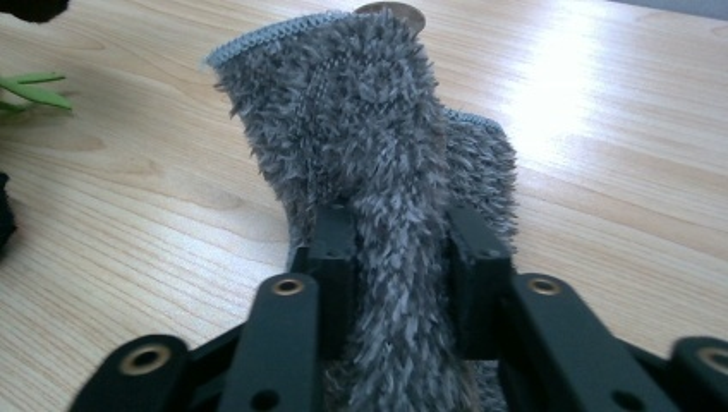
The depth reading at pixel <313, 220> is 3.9 inches.
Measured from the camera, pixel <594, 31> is 9.2 inches away.
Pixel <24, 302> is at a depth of 5.3 inches.
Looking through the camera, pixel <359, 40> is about 3.8 inches away.
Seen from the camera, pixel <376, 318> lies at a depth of 3.0 inches.
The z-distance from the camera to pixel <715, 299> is 5.2 inches.
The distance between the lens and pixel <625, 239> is 5.8 inches.
